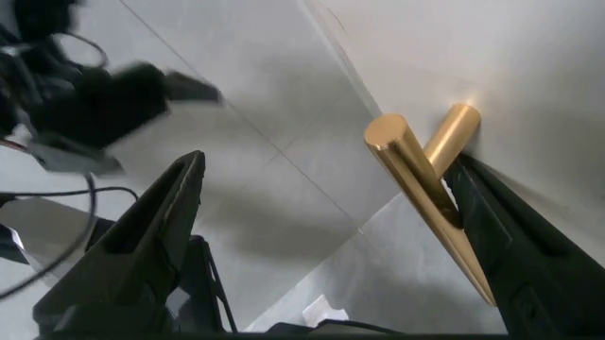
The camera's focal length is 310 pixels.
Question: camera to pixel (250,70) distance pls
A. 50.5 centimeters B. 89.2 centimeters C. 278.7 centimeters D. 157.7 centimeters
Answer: A. 50.5 centimeters

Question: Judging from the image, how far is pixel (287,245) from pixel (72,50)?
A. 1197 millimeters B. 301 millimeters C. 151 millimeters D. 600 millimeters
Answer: D. 600 millimeters

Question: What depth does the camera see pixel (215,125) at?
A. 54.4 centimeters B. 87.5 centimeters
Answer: A. 54.4 centimeters

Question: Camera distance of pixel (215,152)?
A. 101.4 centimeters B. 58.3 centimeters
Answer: B. 58.3 centimeters

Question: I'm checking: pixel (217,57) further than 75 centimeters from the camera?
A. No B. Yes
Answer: A. No

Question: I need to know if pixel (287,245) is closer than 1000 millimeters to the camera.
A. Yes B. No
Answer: A. Yes

